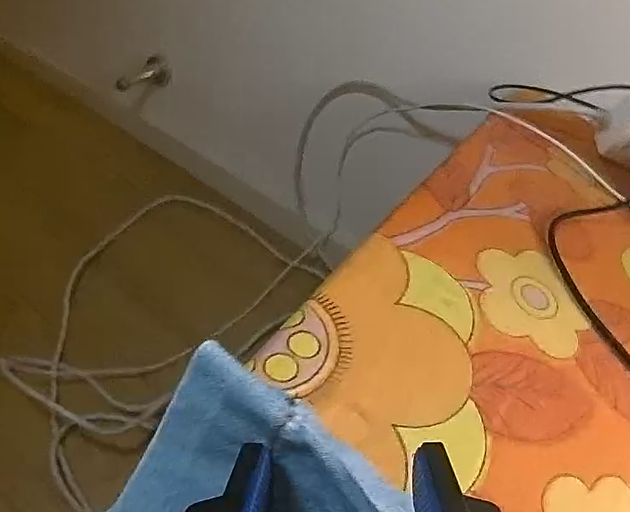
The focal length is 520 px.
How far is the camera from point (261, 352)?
0.18 metres

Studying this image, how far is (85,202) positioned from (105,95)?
0.23 meters

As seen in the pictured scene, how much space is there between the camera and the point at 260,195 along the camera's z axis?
0.70 metres

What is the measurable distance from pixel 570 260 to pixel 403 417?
0.15 m

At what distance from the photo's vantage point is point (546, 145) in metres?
0.34

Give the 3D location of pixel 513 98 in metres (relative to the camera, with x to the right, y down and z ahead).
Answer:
(0.171, -0.143, 0.423)

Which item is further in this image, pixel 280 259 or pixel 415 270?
pixel 280 259

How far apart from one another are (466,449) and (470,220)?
0.424 feet

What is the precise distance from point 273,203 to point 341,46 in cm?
24.7

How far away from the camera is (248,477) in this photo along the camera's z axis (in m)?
0.10

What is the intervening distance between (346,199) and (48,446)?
0.43 metres

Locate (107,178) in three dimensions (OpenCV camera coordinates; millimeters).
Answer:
(-299, -118, 714)

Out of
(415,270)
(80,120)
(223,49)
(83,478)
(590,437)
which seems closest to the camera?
(590,437)

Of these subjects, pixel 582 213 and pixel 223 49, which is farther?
pixel 223 49

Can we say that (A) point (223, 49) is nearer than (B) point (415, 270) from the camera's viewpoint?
No

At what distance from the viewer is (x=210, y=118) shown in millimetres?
686

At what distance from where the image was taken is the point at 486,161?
309 millimetres

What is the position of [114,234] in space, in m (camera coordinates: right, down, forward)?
(-0.261, -0.033, 0.648)

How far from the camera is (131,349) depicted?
545 millimetres

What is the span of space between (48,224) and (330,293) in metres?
0.56

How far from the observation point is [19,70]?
0.87 meters

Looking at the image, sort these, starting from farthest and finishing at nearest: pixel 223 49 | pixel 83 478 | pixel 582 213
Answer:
1. pixel 223 49
2. pixel 83 478
3. pixel 582 213

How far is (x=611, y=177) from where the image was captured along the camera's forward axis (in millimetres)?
336
